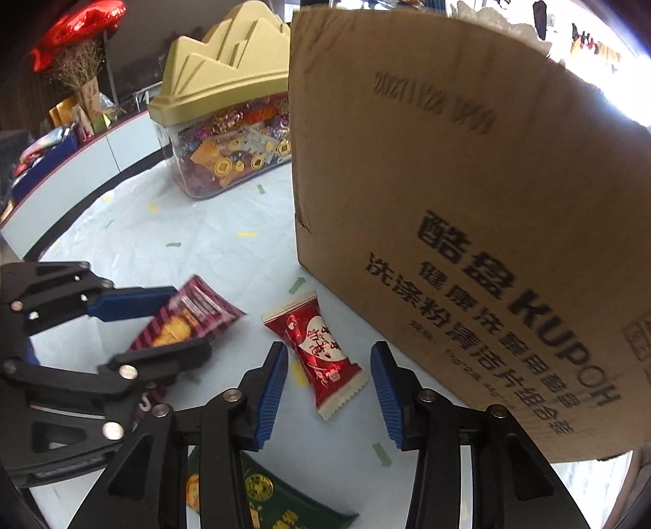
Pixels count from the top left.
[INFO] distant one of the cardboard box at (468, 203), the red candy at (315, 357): the red candy
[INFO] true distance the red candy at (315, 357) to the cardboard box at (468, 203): 9.4 cm
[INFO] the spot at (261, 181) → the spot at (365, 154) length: 18.1 cm
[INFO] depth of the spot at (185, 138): 16.2 cm
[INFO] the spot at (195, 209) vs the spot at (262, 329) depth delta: 5.7 cm
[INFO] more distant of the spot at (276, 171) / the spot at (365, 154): the spot at (276, 171)
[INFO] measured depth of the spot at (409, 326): 11.4 cm
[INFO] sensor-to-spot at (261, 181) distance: 22.5 cm
